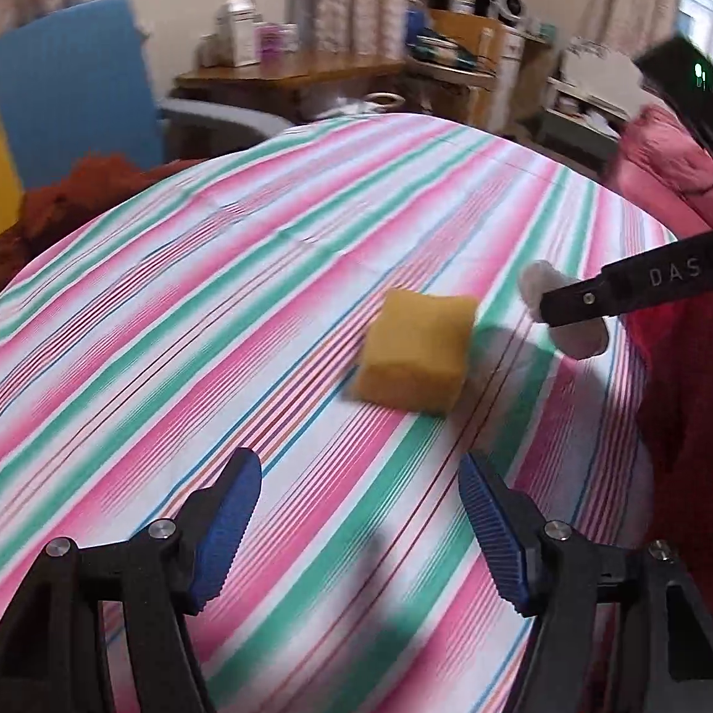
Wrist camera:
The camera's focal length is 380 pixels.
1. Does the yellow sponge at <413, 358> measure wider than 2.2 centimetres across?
yes
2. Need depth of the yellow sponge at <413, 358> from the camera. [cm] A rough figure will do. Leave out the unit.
19
